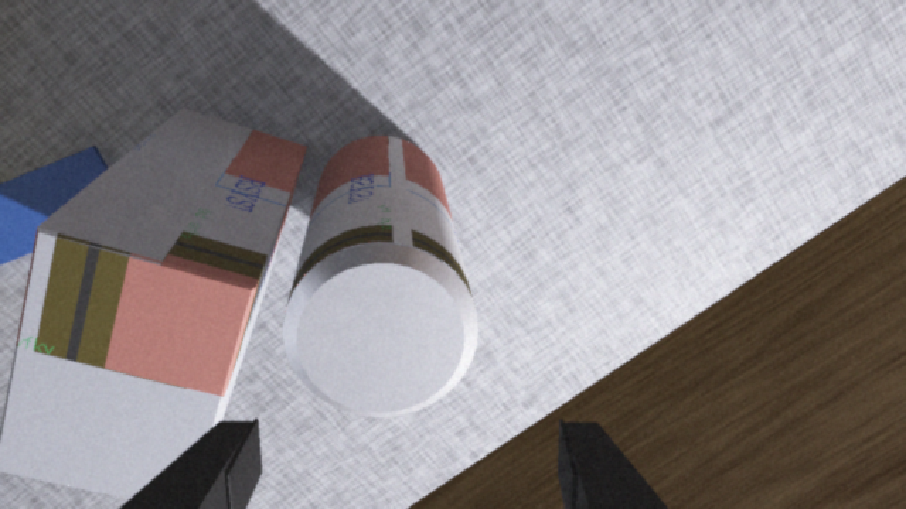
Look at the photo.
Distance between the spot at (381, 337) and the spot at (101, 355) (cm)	7.0 cm
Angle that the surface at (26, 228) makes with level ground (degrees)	0°
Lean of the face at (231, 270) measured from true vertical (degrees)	0°
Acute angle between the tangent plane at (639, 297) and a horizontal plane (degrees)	0°
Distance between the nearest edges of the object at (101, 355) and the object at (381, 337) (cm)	0.9 cm
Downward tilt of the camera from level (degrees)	68°
